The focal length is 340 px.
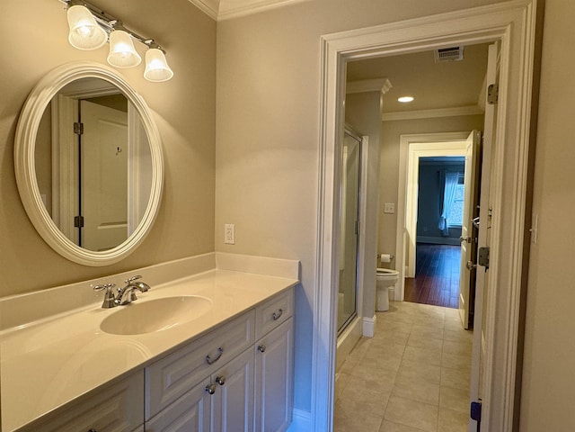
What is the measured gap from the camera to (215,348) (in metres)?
1.21

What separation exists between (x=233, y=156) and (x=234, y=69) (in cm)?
49

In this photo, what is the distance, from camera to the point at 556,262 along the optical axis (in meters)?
1.12

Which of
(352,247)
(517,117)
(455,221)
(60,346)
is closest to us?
(60,346)

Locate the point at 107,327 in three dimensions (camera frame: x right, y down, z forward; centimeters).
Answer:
(-65, 40, 123)

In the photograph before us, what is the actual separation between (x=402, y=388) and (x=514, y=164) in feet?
5.45

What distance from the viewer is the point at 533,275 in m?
1.37

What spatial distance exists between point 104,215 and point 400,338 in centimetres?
271

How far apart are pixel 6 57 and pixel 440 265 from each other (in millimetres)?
6967

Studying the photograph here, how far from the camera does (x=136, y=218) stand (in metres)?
1.55

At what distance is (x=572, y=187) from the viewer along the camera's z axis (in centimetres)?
101

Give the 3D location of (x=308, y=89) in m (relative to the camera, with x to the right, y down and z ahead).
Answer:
(0.11, -0.66, 1.77)

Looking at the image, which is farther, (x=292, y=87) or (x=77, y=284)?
(x=292, y=87)

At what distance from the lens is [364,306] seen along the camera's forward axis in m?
3.17

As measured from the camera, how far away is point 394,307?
3.98 m

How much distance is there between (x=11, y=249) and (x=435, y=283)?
16.8ft

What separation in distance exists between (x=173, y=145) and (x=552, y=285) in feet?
5.60

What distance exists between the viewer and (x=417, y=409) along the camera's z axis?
209 centimetres

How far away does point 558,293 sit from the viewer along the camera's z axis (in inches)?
42.9

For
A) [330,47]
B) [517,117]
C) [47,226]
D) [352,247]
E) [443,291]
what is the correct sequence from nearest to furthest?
1. [47,226]
2. [517,117]
3. [330,47]
4. [352,247]
5. [443,291]

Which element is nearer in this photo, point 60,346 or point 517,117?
point 60,346

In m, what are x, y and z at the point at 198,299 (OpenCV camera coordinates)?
(-0.40, 0.37, 1.50)
